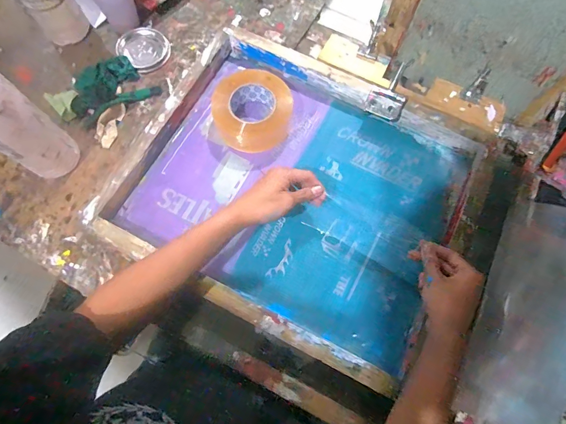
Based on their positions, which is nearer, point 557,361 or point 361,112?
point 557,361

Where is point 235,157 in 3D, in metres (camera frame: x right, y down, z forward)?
(-0.084, -0.096, 0.600)

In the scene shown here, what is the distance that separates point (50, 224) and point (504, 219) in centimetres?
72.2

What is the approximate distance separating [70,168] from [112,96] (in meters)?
0.150

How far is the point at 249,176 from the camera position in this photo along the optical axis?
58.8 cm

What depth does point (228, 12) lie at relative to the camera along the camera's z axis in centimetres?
69.3

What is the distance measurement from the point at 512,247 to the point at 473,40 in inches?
15.35

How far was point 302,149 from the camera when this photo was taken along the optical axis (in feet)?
1.984

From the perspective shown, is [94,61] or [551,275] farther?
[94,61]

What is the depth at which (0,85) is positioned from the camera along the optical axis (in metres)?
0.419

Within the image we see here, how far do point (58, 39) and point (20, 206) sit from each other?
1.059ft

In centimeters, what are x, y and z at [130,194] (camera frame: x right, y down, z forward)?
(-25.6, -3.0, 57.3)

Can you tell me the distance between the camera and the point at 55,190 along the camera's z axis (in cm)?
57.8

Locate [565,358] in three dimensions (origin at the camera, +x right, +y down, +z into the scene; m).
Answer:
(0.378, 0.196, 0.457)

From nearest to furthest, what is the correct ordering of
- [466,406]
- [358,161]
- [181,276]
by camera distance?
1. [181,276]
2. [466,406]
3. [358,161]

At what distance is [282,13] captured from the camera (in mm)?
699

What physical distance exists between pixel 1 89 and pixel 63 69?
26.9 centimetres

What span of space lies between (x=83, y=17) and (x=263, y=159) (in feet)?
1.443

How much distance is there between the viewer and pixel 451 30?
25.00 inches

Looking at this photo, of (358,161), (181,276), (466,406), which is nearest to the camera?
(181,276)

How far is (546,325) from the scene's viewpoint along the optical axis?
475 millimetres

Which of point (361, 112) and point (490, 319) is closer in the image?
point (490, 319)

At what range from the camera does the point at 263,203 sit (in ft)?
1.519
